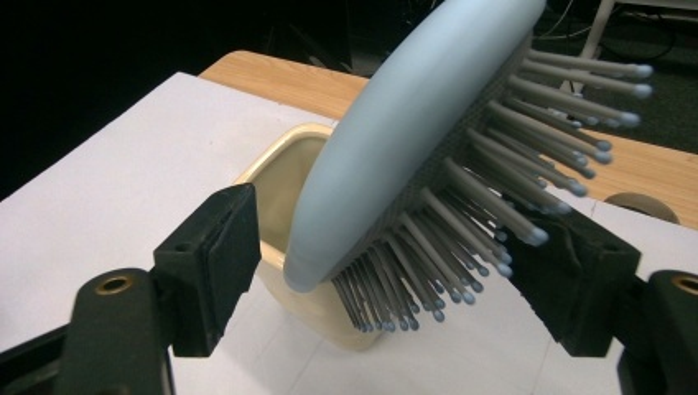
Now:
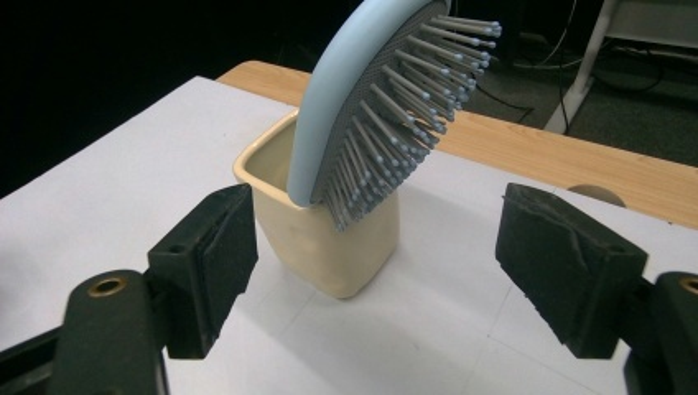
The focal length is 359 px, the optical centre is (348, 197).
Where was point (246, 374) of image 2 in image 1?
out of view
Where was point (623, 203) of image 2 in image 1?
[675, 217]
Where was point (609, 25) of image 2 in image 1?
out of view
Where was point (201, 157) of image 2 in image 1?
[186, 170]
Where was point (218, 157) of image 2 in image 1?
[205, 169]
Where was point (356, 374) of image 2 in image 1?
out of view
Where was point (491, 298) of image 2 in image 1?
[531, 346]
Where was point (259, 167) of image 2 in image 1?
hidden
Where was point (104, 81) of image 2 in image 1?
[83, 75]
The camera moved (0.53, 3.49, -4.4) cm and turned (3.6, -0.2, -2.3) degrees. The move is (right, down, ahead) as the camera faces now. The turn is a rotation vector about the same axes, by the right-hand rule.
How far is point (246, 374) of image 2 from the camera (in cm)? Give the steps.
Match in image 1: out of view, so can't triangulate
Estimated depth ≈ 23.8 cm
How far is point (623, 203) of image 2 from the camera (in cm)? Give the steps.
Match in image 1: (675, 217)
Lens distortion: small
Corrected for the turn = (675, 217) rotated by (-3.6, 0.2, 2.3) degrees = (678, 253)
Shift in x = 678 − 623 = 55 px
Pixels from centre = 678 − 348 = 330 px
Depth = (focal length × move right − pixels from centre × move ahead) / shift = (359 × 0.53 − 330 × (-4.4)) / 55 = (190.27 − (-1452)) / 55 = 1642.27 / 55 = 29.9 cm
